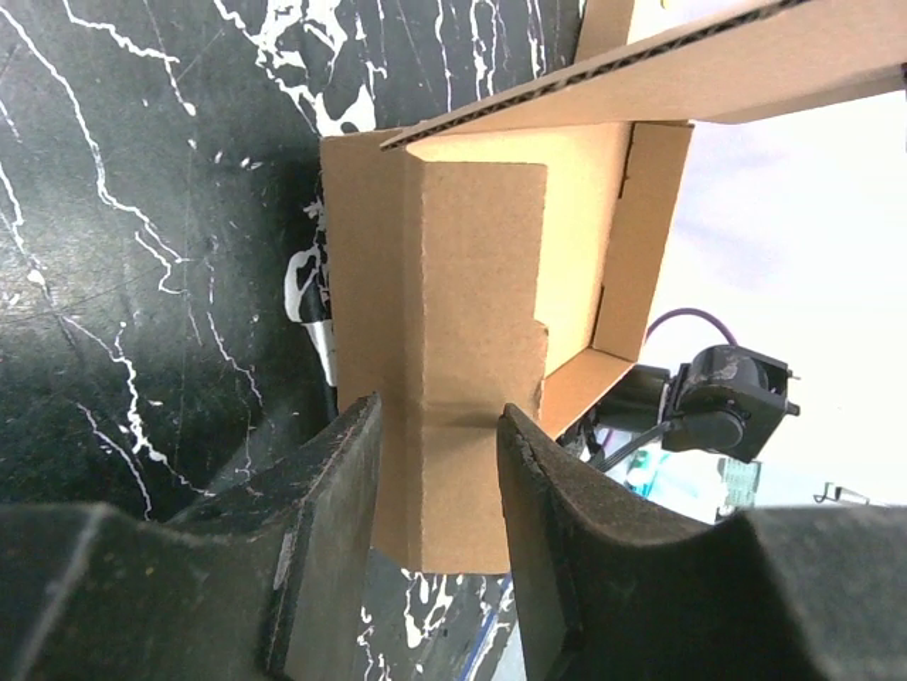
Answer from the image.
Operator: Camera-to-box at (499, 227) range? Tell me briefly.
Robot: Roughly 12.7 cm from the viewpoint.
Operator: Is the box at (499, 227) on the left or right of the gripper as seen in the photo? Tell me briefly.
Robot: For the box at (499, 227), it's right.
